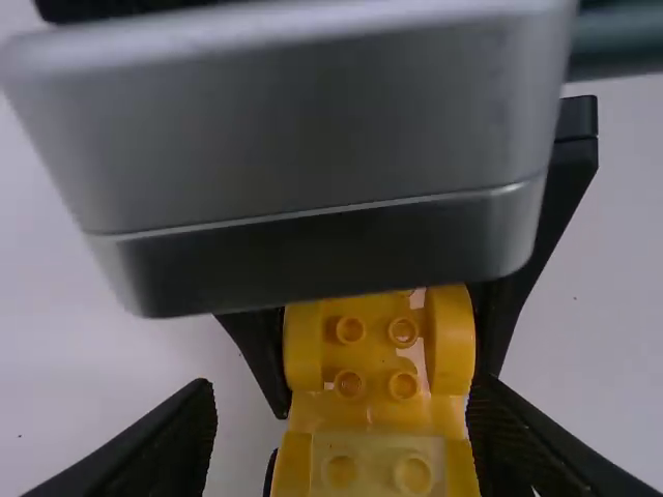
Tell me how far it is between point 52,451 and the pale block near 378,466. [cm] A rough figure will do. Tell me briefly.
Roughly 12 cm in a straight line.
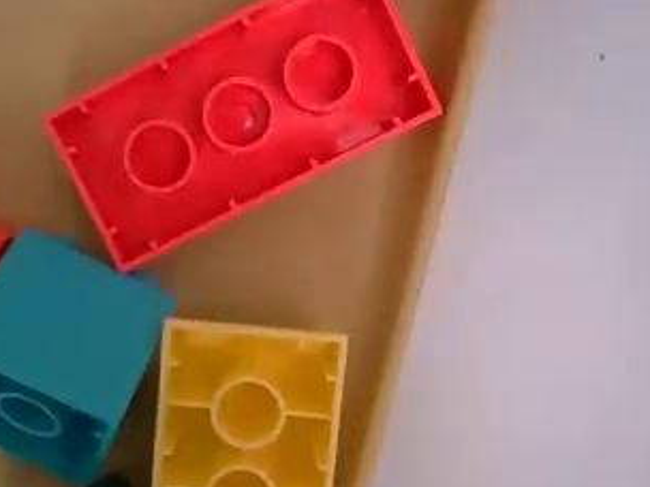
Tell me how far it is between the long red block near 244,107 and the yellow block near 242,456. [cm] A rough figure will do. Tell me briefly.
Roughly 6 cm in a straight line.
